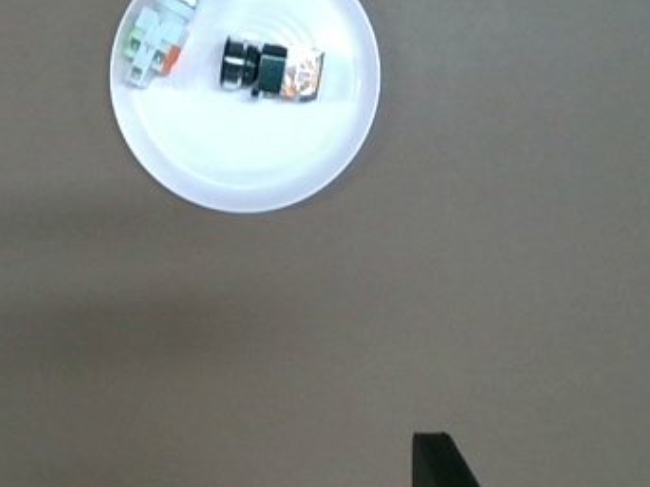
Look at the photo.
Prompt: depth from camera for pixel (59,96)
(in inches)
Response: 19.6 in.

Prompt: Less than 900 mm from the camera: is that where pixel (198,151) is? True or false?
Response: True.

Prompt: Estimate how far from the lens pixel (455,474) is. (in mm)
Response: 135 mm.

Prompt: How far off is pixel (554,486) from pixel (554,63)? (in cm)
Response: 30.5 cm.

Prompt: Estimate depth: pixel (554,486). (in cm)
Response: 57.2 cm.

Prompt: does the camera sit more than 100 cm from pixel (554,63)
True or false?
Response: False.

